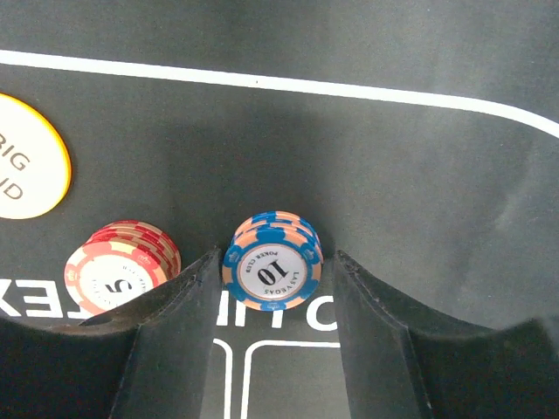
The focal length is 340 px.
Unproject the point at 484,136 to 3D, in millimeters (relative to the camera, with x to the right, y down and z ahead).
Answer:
(81, -30, 134)

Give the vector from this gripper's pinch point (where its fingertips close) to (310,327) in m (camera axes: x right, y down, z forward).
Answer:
(0.017, 0.039, 0.025)

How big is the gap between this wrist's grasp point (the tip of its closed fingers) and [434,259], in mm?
74

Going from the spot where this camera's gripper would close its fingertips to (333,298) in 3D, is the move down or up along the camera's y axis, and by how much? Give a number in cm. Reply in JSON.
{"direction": "down", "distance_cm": 1.8}

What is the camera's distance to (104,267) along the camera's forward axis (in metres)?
0.129

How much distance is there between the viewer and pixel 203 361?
115 mm

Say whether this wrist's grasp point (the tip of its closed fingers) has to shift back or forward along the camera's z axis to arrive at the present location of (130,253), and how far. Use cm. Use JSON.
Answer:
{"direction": "back", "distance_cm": 2.2}

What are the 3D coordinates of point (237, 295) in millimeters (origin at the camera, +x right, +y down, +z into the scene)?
(-18, 35, 144)

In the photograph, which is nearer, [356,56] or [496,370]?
[496,370]

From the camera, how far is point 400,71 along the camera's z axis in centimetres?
12.2

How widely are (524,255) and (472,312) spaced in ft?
0.124

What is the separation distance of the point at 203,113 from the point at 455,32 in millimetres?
93

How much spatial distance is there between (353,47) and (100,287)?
0.428 ft

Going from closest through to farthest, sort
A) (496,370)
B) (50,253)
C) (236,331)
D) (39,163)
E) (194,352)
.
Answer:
(496,370) < (194,352) < (39,163) < (50,253) < (236,331)

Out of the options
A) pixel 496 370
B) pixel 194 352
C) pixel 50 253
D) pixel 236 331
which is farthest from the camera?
pixel 236 331

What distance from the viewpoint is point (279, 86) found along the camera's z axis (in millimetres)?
123

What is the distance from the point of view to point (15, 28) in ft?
0.364

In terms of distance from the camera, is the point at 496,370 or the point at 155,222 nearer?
the point at 496,370

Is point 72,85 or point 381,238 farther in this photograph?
point 381,238

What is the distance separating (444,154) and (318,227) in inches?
2.31

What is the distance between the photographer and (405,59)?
120 millimetres

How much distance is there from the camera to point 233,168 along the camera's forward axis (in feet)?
0.443

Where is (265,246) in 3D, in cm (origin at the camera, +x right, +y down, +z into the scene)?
(-0.5, 1.3, 13.2)

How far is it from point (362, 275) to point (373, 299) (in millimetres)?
21

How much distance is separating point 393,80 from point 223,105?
6.2 cm

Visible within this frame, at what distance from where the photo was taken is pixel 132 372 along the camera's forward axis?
0.061 metres

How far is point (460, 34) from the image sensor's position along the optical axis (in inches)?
4.62
